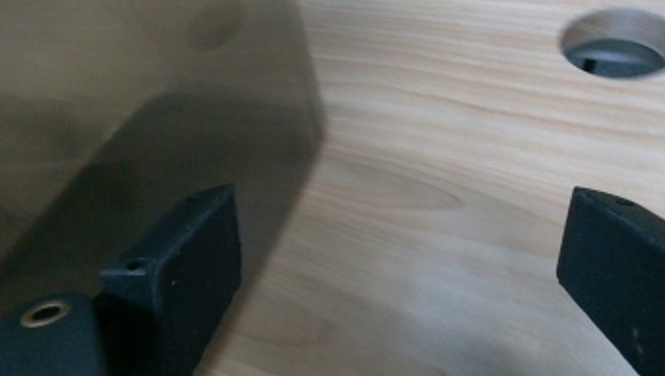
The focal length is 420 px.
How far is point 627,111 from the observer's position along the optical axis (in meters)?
0.160

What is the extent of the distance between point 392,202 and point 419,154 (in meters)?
0.026

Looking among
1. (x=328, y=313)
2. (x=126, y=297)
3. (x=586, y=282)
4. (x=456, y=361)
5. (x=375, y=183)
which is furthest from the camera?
(x=375, y=183)

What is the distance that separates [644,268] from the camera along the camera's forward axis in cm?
7.0

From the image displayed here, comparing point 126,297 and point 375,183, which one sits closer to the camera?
point 126,297

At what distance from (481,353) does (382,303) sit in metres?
0.035

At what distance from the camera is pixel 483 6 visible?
0.220 m

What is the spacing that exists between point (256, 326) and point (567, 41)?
0.191 meters

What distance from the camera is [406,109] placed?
192 millimetres

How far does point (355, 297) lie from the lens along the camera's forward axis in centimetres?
14.7

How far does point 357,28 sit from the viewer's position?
23.8 centimetres

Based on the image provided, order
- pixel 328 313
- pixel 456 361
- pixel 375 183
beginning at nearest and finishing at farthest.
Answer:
1. pixel 456 361
2. pixel 328 313
3. pixel 375 183

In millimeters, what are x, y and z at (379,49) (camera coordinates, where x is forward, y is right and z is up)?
(222, 25, 73)

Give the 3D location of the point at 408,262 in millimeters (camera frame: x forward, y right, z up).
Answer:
(149, 27, -27)

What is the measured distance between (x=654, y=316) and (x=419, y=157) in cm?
11.3

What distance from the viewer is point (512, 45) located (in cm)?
19.8

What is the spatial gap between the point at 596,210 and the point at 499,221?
67 millimetres

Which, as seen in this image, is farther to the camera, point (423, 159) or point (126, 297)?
point (423, 159)

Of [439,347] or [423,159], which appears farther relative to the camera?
[423,159]

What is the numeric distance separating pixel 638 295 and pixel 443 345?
0.225 ft

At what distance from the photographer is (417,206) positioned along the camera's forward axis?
0.161 m

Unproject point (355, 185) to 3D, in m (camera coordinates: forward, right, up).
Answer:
(0.175, 0.010, 0.001)

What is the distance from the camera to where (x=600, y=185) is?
146 millimetres
